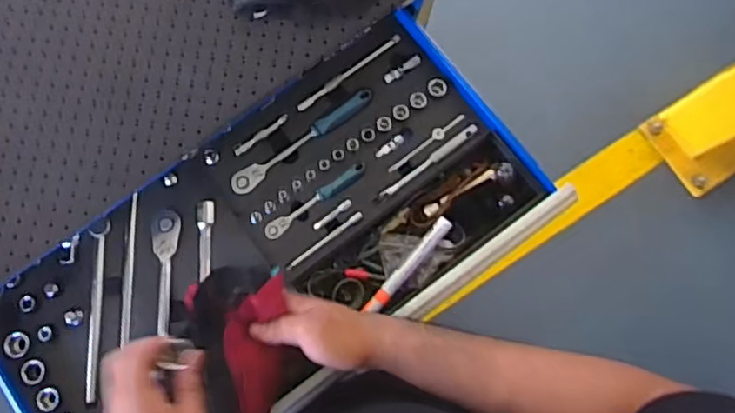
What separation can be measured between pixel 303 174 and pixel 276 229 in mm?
69

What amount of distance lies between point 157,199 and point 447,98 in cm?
34.9

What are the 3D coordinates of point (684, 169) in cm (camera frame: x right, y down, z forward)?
(88.6, -10.3, 182.1)

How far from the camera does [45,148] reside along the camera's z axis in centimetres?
59.7

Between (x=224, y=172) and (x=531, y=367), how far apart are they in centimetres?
38.1

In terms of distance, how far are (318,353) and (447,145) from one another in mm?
294

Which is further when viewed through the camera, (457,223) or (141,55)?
(457,223)

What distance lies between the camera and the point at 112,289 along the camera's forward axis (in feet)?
2.17

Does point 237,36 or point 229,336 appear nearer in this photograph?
point 229,336

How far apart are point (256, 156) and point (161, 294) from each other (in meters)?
0.18

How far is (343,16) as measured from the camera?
64.0 cm

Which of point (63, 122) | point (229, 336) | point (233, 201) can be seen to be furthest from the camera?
point (233, 201)

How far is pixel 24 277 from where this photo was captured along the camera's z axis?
640 mm

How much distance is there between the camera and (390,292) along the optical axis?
68.6 cm

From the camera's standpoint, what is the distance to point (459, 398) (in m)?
0.54

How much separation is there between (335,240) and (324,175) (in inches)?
2.92

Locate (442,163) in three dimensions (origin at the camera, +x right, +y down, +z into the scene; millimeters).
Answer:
(83, -49, 707)

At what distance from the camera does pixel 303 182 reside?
0.69m

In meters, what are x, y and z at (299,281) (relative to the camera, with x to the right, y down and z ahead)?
(-0.076, 0.083, 0.687)

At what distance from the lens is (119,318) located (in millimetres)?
654

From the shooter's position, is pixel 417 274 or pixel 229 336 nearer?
pixel 229 336

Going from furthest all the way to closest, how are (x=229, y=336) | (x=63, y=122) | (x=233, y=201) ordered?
(x=233, y=201) → (x=63, y=122) → (x=229, y=336)

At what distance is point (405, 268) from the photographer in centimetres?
68.6
